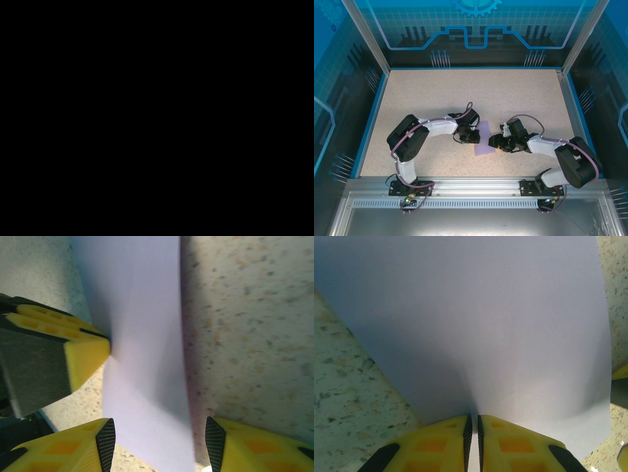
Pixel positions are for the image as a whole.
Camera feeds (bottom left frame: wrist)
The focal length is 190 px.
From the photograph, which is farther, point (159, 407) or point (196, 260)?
point (159, 407)

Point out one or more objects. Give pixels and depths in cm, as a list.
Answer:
- paper [142, 363]: 12.6 cm

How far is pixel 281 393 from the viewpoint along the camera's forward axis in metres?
0.07

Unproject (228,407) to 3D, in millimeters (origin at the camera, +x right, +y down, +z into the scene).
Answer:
(33, 23, 88)

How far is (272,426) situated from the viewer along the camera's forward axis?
0.248 ft

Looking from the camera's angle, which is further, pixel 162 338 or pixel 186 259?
pixel 162 338

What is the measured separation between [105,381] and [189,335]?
0.326 ft

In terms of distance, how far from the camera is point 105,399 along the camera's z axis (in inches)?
6.85

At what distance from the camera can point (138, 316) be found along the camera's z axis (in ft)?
0.39

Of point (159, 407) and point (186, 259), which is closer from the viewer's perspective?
point (186, 259)

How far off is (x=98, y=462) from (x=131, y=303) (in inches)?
3.47

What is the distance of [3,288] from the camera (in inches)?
16.25

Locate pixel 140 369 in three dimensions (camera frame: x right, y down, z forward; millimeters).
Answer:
(-12, 9, 128)

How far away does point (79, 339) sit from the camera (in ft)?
0.39

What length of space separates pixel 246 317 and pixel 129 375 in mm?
90

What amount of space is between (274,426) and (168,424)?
0.06 metres

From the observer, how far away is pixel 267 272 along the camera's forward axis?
0.216 feet

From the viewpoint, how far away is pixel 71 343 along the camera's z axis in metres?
0.11
